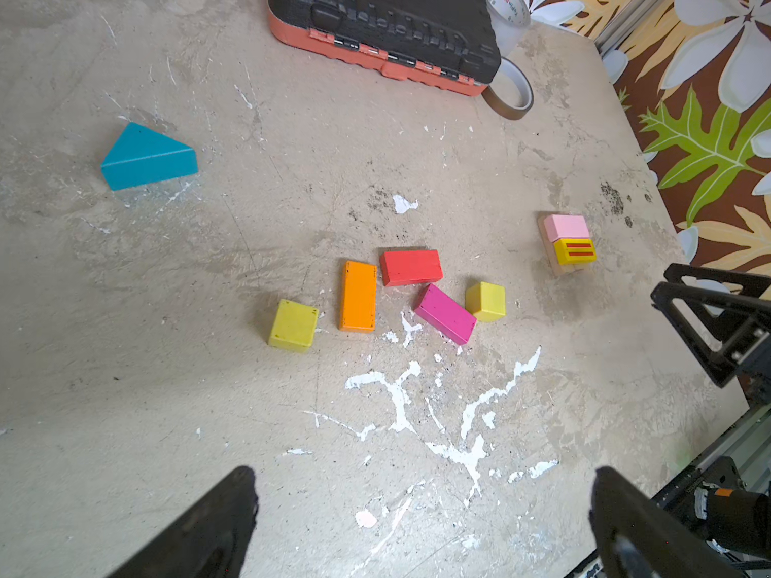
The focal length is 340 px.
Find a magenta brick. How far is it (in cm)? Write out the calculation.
Pixel: (437, 310)
Endpoints: (421, 296), (471, 334)
Size in the image = sqrt((471 - 421)**2 + (334 - 296)**2) = 63 px
Real size ~ 6.2 cm
Distance from the camera = focal length * real size / size in the image = 340 * 6.2 / 63 = 33.5 cm
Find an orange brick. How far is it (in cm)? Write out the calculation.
Pixel: (359, 274)
Endpoints: (356, 331), (361, 263)
Size in the image = sqrt((361 - 356)**2 + (331 - 263)**2) = 68 px
Real size ~ 5.8 cm
Distance from the camera = focal length * real size / size in the image = 340 * 5.8 / 68 = 29.0 cm
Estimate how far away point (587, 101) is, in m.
0.614
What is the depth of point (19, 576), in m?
0.184
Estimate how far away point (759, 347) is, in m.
0.232
